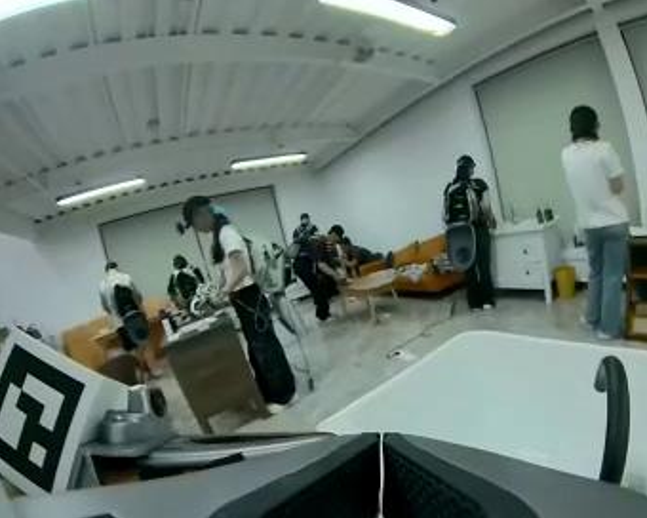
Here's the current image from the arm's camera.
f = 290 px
Quick one: depth of pixel (284,212)?
About 18 feet
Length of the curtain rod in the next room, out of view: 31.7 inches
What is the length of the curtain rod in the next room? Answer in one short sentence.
The curtain rod is 31.7 inches long.
How far does pixel (480,244) lie from the point of view of this shot?
About 8 feet
Find the distance between pixel (320,75) and the camera.
About 10 feet
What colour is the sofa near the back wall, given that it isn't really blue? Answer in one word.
Orange
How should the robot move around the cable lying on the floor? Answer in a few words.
Go around it without snagging it.
Where along the depth axis is pixel (294,101), counting from the camera?
About 11 feet
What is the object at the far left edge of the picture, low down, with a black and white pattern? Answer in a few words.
A square fiducial marker
